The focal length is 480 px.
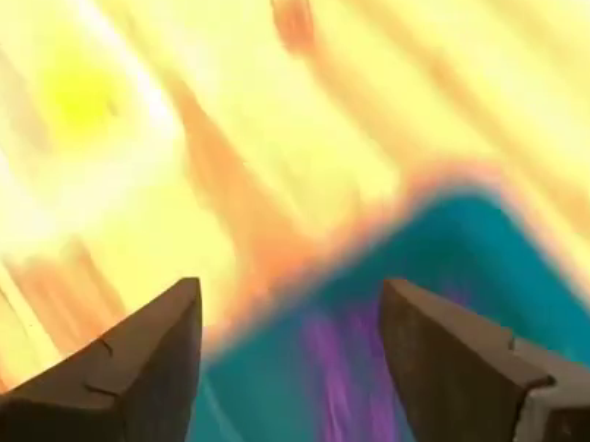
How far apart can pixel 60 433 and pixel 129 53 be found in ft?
0.925

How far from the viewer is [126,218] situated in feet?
0.913

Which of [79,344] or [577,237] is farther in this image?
[79,344]

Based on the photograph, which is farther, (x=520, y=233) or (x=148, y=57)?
(x=148, y=57)

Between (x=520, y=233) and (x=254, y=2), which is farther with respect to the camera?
(x=254, y=2)

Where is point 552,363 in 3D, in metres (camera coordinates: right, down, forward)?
(0.036, 0.020, 0.070)

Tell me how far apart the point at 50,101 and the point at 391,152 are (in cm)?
21.3

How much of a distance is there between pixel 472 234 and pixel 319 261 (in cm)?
7.8

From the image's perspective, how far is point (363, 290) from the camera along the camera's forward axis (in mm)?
256

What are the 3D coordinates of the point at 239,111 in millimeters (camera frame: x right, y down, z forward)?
(-32, -63, 271)

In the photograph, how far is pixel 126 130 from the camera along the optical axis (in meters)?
0.280

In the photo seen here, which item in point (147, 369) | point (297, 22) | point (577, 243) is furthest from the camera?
point (297, 22)

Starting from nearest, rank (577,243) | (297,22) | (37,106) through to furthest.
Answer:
(577,243), (297,22), (37,106)

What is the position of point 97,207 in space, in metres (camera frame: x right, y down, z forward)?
(-0.121, -0.009, 0.281)

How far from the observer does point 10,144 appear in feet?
0.959

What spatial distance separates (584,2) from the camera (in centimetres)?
24.7

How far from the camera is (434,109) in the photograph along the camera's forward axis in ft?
0.837

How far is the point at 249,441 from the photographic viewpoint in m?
0.261

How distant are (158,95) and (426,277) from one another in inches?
7.22

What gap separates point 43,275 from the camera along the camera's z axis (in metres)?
0.285

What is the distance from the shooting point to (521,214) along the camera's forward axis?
9.70 inches

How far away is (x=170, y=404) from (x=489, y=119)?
22.6cm
